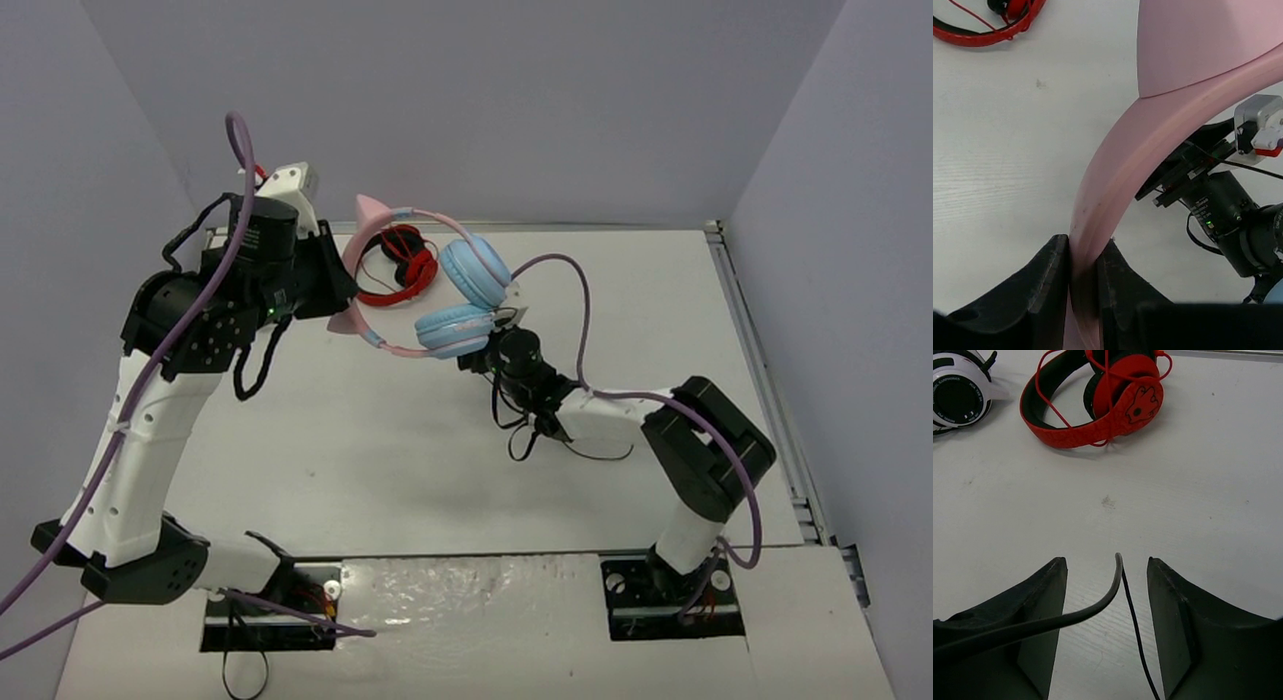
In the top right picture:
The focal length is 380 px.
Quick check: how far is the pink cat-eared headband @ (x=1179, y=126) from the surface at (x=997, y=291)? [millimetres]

~61mm

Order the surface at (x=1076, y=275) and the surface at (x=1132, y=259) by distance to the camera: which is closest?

The surface at (x=1076, y=275) is the nearer one.

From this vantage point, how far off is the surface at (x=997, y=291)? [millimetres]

Approximately 87mm.

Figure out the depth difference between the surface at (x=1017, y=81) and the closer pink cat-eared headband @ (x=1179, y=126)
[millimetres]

I'd say 439mm.

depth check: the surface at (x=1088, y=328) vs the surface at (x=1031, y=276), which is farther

Farther: the surface at (x=1088, y=328)

